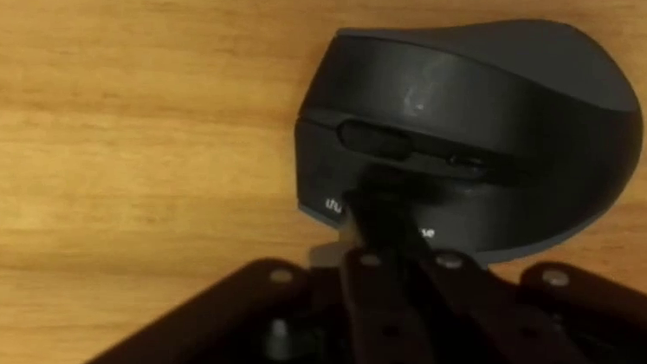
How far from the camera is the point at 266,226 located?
0.199 meters

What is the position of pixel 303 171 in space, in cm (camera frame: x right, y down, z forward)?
(-0.6, -0.3, 17.9)

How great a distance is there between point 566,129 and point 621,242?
0.070 meters

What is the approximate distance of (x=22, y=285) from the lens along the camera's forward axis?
0.189m

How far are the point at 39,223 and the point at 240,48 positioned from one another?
0.263 feet

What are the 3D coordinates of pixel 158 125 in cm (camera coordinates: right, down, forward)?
(-4.9, -1.7, 18.5)

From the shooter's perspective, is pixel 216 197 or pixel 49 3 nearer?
pixel 49 3

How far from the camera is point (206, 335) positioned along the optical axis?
102 mm

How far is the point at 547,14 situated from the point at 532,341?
0.130 metres

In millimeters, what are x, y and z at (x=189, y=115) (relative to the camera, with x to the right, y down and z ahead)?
(-40, -20, 186)

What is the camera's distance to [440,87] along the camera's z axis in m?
0.166

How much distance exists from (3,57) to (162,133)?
5.0 cm

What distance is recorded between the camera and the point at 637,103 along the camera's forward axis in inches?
7.28

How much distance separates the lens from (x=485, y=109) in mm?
167

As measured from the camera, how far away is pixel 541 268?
0.428 ft

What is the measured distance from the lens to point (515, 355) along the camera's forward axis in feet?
0.317

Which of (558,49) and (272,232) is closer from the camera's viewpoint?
(558,49)

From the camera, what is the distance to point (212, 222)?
0.195 meters

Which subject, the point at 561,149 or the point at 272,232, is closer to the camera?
the point at 561,149

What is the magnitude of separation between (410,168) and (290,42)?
2.06 inches
